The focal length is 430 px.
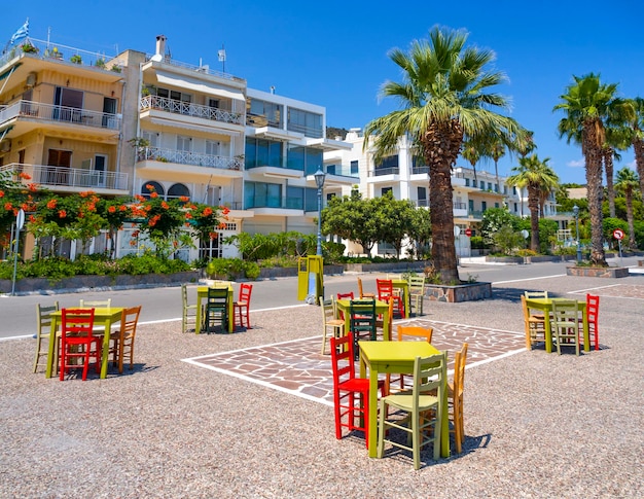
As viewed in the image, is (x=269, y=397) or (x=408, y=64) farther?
(x=408, y=64)

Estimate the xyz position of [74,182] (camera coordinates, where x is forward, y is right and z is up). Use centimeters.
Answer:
(2636, -1504, 406)

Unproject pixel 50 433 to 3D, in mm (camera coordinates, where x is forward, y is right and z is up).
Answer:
(4266, -2667, -1811)

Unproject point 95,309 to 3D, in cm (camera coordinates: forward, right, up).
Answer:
(689, -360, -95)

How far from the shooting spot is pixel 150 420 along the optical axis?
4.61 meters

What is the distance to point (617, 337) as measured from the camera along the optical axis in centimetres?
902

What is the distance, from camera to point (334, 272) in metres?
30.5

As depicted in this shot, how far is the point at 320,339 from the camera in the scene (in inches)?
356

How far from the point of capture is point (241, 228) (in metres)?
33.7

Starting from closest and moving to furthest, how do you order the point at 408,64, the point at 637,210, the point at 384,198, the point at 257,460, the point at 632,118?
the point at 257,460, the point at 408,64, the point at 632,118, the point at 384,198, the point at 637,210

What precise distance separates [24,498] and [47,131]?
28.6 m

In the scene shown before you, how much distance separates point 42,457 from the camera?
3770 millimetres

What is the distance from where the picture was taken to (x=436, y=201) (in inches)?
607

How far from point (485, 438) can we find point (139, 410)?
3723mm

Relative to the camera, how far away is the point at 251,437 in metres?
4.16

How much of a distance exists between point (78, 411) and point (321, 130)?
37.8m

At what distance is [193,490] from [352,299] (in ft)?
16.3

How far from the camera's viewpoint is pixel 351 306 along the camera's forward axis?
7391mm

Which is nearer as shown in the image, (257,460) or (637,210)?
(257,460)

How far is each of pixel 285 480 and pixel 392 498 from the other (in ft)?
2.72

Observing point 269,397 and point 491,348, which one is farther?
point 491,348

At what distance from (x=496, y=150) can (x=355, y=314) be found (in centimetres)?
1337

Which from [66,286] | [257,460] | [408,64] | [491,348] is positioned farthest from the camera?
[66,286]
